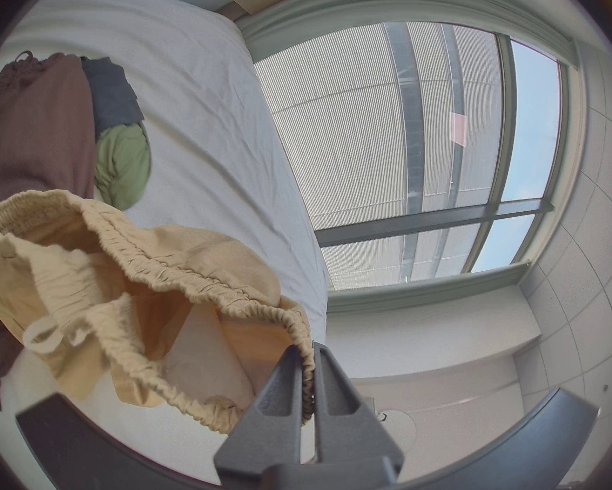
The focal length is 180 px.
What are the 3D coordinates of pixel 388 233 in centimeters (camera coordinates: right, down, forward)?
(65.9, -9.4, 138.6)

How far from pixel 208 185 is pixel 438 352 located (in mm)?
2308

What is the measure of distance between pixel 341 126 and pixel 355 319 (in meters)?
1.953

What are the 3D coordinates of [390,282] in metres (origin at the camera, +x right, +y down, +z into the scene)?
(0.918, 0.406, 1.850)

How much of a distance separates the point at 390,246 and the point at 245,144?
1393mm

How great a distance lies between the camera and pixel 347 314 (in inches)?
79.78

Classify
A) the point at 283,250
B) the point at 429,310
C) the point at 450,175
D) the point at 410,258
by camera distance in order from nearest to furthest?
the point at 283,250 < the point at 450,175 < the point at 410,258 < the point at 429,310

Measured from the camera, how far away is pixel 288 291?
746mm

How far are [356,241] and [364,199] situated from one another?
34.9 cm

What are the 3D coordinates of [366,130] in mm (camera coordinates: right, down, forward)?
(385, -732, 1017)

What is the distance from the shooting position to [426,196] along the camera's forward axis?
1.274 m

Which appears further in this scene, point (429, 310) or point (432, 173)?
point (429, 310)

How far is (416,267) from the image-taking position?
1678 mm

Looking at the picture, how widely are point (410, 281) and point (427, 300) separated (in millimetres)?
338

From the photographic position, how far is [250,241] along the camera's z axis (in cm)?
52.9

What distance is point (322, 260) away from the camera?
59.05 inches

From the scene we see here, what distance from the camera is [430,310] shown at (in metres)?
1.800

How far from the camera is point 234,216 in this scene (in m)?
0.469

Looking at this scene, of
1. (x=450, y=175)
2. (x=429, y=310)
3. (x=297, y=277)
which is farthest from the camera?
(x=429, y=310)

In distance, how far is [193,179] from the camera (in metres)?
0.339

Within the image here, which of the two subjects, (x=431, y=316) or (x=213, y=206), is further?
(x=431, y=316)

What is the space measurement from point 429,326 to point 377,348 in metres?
0.636

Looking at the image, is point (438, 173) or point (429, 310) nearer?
point (438, 173)
